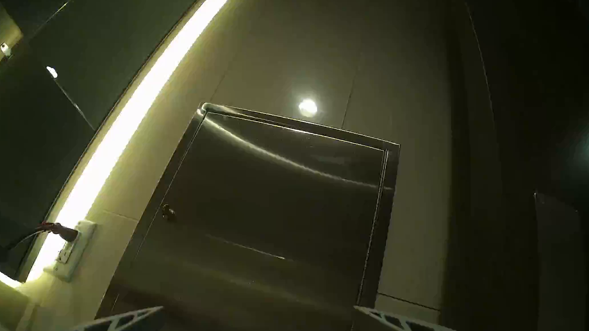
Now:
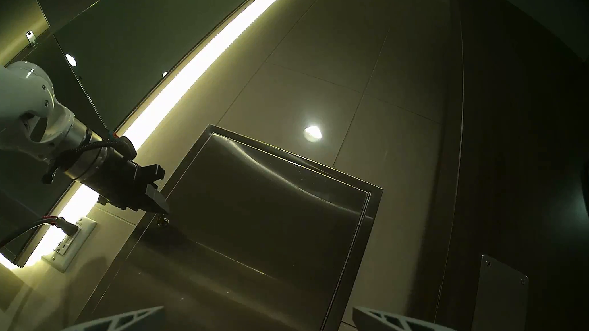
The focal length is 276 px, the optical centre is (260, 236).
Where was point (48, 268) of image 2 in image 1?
[52, 280]
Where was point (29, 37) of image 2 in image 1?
[4, 49]
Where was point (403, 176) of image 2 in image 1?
[419, 131]
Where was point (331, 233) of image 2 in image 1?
[351, 201]
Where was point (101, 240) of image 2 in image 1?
[104, 243]
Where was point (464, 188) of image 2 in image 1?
[501, 125]
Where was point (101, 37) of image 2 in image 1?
[76, 35]
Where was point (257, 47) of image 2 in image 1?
[241, 19]
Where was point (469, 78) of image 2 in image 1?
[475, 16]
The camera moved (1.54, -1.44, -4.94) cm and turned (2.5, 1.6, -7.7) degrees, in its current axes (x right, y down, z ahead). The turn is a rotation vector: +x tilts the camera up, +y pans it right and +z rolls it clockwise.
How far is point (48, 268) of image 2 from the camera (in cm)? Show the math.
Match in image 1: (52, 280)
Lens distortion: too large to triangulate
Depth by eye: about 52.0 cm
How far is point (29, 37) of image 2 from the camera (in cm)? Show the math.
Match in image 1: (4, 49)
Lens distortion: too large to triangulate
Depth by eye: about 83.6 cm
